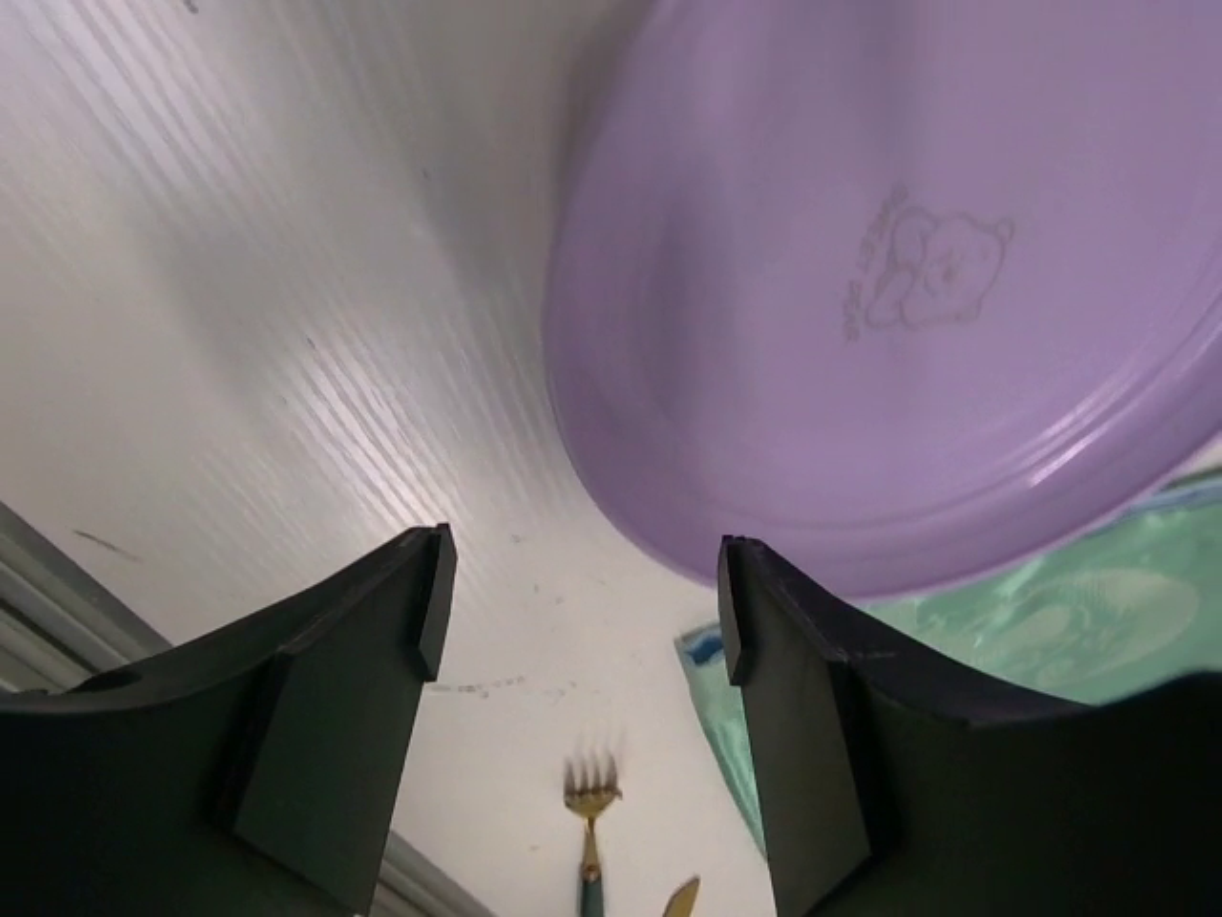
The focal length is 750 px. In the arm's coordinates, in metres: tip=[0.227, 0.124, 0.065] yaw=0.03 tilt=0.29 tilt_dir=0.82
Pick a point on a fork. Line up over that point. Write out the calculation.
Fork: at (592, 782)
Spot straight below the gripper: (557, 452)
Offset right in the image ≈ 0.010 m
Offset up in the image ≈ -0.201 m
Image right, in the arm's axes = (cos(yaw), sin(yaw)) = (cos(0.03), sin(0.03)) = (1.000, 0.030)
Image up, in the arm's axes = (-sin(yaw), cos(yaw)) = (-0.030, 1.000)
Move = offset right × image right + offset up × image up = 0.010 × (1.000, 0.030) + (-0.201) × (-0.030, 1.000) = (0.016, -0.201) m
Goal = tip + move = (0.227, 0.124) + (0.016, -0.201) = (0.243, -0.077) m
Length of the move = √(0.016² + (-0.201)²) = 0.202 m
Already lined up (within 0.02 m)? 0.202 ≥ 0.02, so no
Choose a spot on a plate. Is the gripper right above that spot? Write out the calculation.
Plate: at (884, 316)
Spot straight below the gripper: (557, 452)
Offset right in the image ≈ 0.086 m
Offset up in the image ≈ 0.019 m
Image right, in the arm's axes = (cos(yaw), sin(yaw)) = (cos(0.03), sin(0.03)) = (1.000, 0.030)
Image up, in the arm's axes = (-sin(yaw), cos(yaw)) = (-0.030, 1.000)
Move = offset right × image right + offset up × image up = 0.086 × (1.000, 0.030) + 0.019 × (-0.030, 1.000) = (0.085, 0.022) m
Goal = tip + move = (0.227, 0.124) + (0.085, 0.022) = (0.312, 0.146) m
Length of the move = √(0.085² + 0.022²) = 0.088 m
Lined up (within 0.02 m)? 0.088 ≥ 0.02, so no
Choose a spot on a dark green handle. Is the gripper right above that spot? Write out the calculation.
Dark green handle: at (592, 887)
Spot straight below the gripper: (557, 452)
Offset right in the image ≈ 0.007 m
Offset up in the image ≈ -0.299 m
Image right, in the arm's axes = (cos(yaw), sin(yaw)) = (cos(0.03), sin(0.03)) = (1.000, 0.030)
Image up, in the arm's axes = (-sin(yaw), cos(yaw)) = (-0.030, 1.000)
Move = offset right × image right + offset up × image up = 0.007 × (1.000, 0.030) + (-0.299) × (-0.030, 1.000) = (0.016, -0.299) m
Goal = tip + move = (0.227, 0.124) + (0.016, -0.299) = (0.243, -0.175) m
Length of the move = √(0.016² + (-0.299)²) = 0.299 m
Lined up (within 0.02 m)? 0.299 ≥ 0.02, so no
